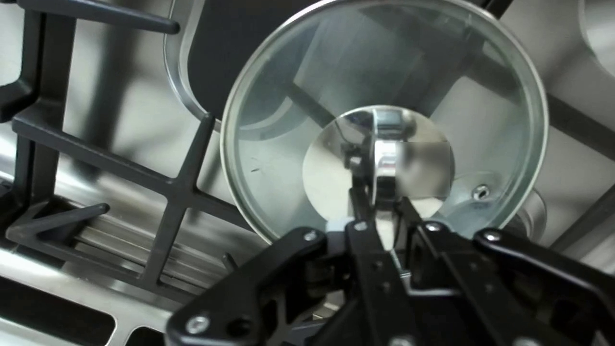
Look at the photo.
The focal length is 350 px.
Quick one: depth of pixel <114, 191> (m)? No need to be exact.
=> Approx. 0.29 m
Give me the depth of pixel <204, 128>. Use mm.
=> Approx. 211 mm
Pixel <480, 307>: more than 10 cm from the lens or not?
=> No
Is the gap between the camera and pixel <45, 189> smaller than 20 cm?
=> No
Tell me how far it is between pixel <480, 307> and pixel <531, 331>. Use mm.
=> Approx. 11 mm
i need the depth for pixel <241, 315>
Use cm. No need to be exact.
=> Approx. 9 cm
